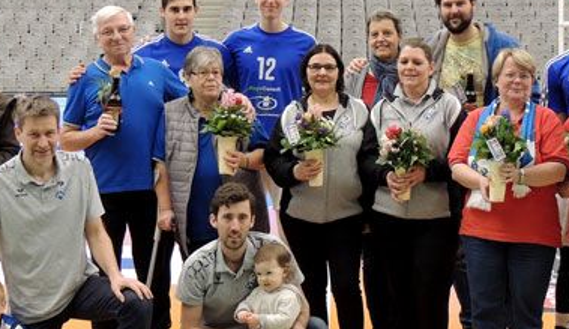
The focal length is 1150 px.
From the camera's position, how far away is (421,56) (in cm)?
545

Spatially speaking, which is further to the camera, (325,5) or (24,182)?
(325,5)

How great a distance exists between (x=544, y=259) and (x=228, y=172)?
1.57 meters

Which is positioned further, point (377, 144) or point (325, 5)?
point (325, 5)

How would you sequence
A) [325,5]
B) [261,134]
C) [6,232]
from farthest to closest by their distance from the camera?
[325,5] > [261,134] > [6,232]

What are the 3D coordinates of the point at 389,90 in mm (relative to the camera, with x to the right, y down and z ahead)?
(537, -376, 5869)

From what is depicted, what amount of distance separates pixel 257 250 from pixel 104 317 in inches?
29.1

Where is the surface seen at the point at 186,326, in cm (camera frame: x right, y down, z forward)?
(-43, 72, 508)

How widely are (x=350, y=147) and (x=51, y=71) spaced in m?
15.1

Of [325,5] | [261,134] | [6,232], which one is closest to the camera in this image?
[6,232]

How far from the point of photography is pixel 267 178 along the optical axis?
240 inches

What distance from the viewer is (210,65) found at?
5.64m

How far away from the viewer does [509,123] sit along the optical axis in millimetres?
5021

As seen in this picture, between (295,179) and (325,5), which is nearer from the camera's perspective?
(295,179)

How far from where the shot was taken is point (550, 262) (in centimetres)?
519

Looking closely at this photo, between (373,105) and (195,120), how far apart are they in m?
0.94

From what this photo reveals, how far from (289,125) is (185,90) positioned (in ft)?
2.45

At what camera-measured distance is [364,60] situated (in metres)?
6.27

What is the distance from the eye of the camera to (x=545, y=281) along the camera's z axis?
518 centimetres

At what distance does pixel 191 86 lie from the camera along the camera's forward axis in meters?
5.75

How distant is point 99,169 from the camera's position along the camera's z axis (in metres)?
5.81

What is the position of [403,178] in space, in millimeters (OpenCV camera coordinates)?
(551, 63, 5327)

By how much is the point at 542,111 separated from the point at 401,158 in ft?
2.22
